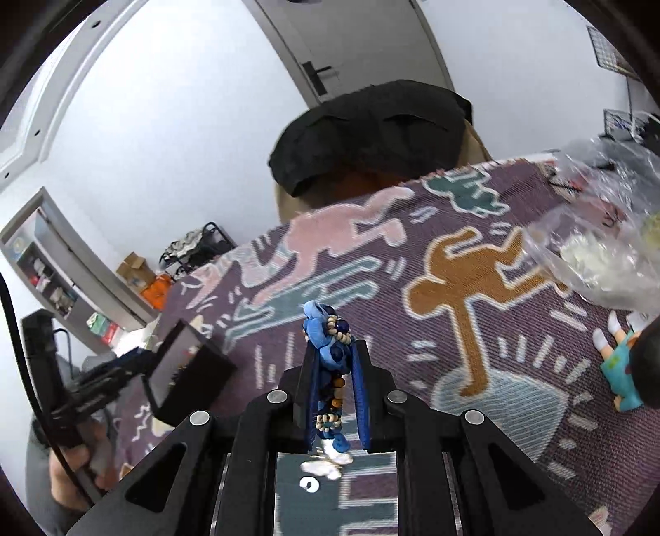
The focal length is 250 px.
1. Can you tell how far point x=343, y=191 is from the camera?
58.6 cm
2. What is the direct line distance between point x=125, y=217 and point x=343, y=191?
221.6 cm
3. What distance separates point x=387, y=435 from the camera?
6.7 cm
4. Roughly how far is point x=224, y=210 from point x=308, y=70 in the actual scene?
115.8 cm
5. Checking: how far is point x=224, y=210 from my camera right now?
172.8 cm
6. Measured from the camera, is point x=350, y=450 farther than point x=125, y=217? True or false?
false
